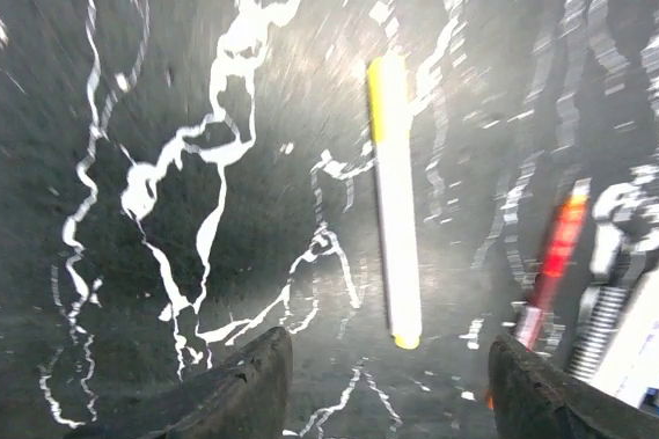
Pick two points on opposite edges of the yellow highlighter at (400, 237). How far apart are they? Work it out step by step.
Actual size ≈ 12.9 cm
Edges: (386, 56), (410, 349)
Size in the image = √((410 − 386)² + (349 − 56)²) = 294 px
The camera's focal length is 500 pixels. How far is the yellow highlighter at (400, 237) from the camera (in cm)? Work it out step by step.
Distance from the camera = focal length × actual size / size in the image = 500 × 12.9 / 294 = 21.9 cm
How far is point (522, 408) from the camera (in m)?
0.110
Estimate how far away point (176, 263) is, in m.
0.199
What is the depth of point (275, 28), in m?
0.184
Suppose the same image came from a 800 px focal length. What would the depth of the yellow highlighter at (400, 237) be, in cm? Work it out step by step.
Distance from the camera = focal length × actual size / size in the image = 800 × 12.9 / 294 = 35.1 cm
